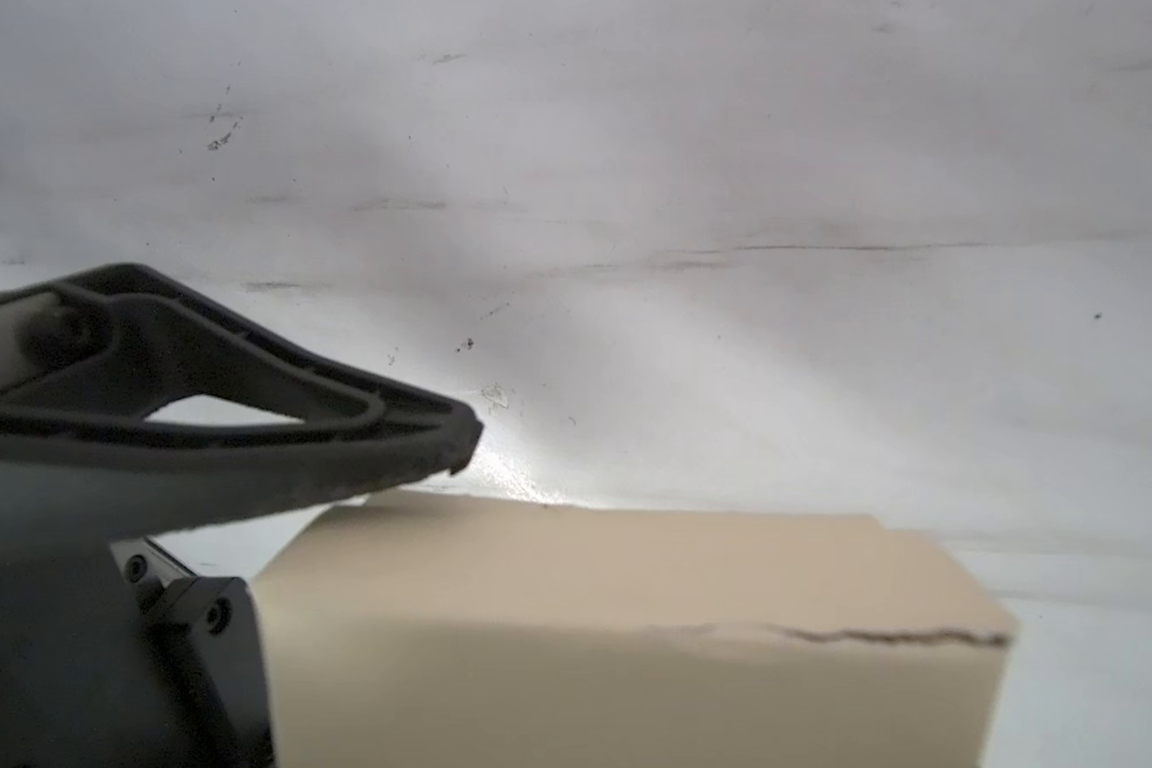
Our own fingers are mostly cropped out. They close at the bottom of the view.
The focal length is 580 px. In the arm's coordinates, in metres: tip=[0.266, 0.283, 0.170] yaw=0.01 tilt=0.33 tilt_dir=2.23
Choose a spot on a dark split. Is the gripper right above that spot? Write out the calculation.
Dark split: pixel (888, 635)
Where the gripper would land: (601, 762)
Offset right in the picture ≈ 0.036 m
Offset up in the picture ≈ 0.035 m
Picture right, in the arm's axes = (cos(yaw), sin(yaw)) = (cos(0.01), sin(0.01)) = (1.000, 0.010)
Picture up, in the arm's axes = (-sin(yaw), cos(yaw)) = (-0.010, 1.000)
Move = offset right × picture right + offset up × picture up = 0.036 × (1.000, 0.010) + 0.035 × (-0.010, 1.000) = (0.036, 0.035) m
Target = tip + move = (0.266, 0.283) + (0.036, 0.035) = (0.302, 0.318) m
Distance to move = √(0.036² + 0.035²) = 0.050 m
Lined up (within 0.02 m)? 0.050 ≥ 0.02, so no
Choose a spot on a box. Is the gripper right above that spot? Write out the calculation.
Box: pixel (638, 721)
Where the gripper would land: (601, 762)
Offset right in the picture ≈ 0.009 m
Offset up in the picture ≈ 0.025 m
Picture right, in the arm's axes = (cos(yaw), sin(yaw)) = (cos(0.01), sin(0.01)) = (1.000, 0.010)
Picture up, in the arm's axes = (-sin(yaw), cos(yaw)) = (-0.010, 1.000)
Move = offset right × picture right + offset up × picture up = 0.009 × (1.000, 0.010) + 0.025 × (-0.010, 1.000) = (0.009, 0.025) m
Target = tip + move = (0.266, 0.283) + (0.009, 0.025) = (0.275, 0.308) m
Distance to move = √(0.009² + 0.025²) = 0.027 m
Lined up (within 0.02 m)? 0.027 ≥ 0.02, so no
